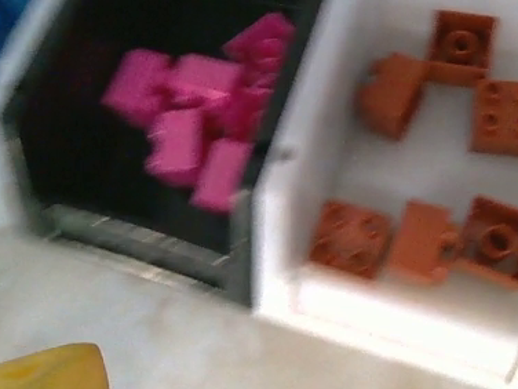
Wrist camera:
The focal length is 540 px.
Quick check: is the magenta brick seen at <174, 160> too wide for fingers that open to 0.4 in? Answer in JSON.
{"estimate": true}
In the wrist camera's frame, what's the left/right, up/down and forward/back translation from the pink brick seen at <229, 156> to the magenta brick seen at <174, 160>? Measure in inches. Use signs: + is left and up and forward. Answer in JSON.
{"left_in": 1.0, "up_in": -0.1, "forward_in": 0.1}
